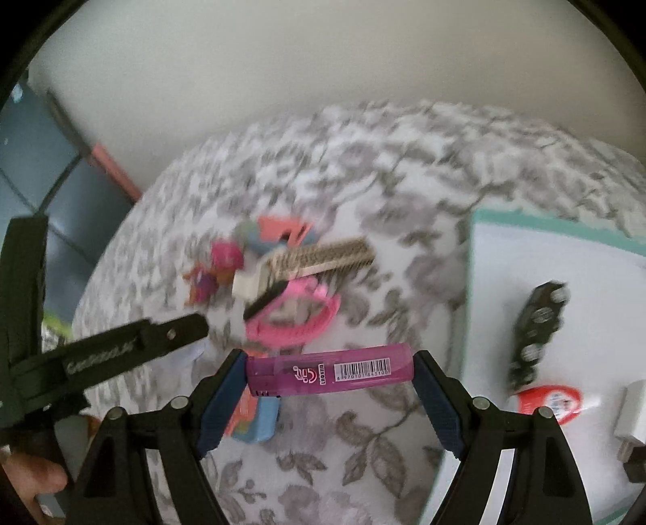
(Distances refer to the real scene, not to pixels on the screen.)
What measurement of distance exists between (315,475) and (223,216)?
319mm

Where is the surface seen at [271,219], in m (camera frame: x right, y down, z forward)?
(-0.057, -0.067, 0.242)

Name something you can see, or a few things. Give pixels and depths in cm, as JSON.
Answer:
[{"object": "pink hair clip", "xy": [291, 319], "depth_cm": 20.0}, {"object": "flowery cloth", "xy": [363, 436], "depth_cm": 13.9}, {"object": "white tray", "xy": [505, 323], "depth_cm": 13.8}, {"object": "purple lighter", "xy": [329, 370], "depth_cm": 10.9}]

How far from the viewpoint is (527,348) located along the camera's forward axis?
0.100 meters

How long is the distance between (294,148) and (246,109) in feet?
1.046

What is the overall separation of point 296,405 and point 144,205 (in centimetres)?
70.0

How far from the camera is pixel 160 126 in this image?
623 millimetres

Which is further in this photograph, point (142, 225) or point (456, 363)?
point (142, 225)

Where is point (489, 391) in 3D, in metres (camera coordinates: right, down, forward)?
(0.103, 0.068, 0.122)

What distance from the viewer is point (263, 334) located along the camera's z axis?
0.568 feet

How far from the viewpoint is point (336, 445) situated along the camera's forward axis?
0.141 meters

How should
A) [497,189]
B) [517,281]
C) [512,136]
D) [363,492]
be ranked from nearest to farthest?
[363,492] < [517,281] < [497,189] < [512,136]

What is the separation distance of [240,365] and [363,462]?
103mm

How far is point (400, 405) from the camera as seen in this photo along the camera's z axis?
142mm

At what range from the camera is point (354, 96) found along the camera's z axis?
1.269 feet

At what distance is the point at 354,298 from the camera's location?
191 mm

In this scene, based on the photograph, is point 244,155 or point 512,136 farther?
point 244,155

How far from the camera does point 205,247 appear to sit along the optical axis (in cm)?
29.4
